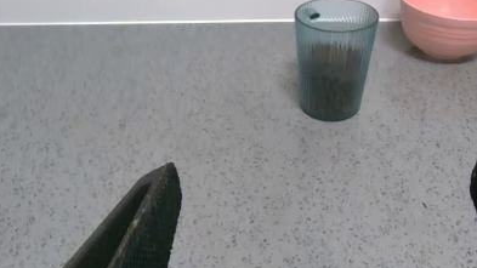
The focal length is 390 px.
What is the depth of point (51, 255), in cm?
31.7
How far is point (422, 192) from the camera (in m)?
0.367
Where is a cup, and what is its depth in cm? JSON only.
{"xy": [335, 21], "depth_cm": 43.3}
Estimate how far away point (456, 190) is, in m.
0.369
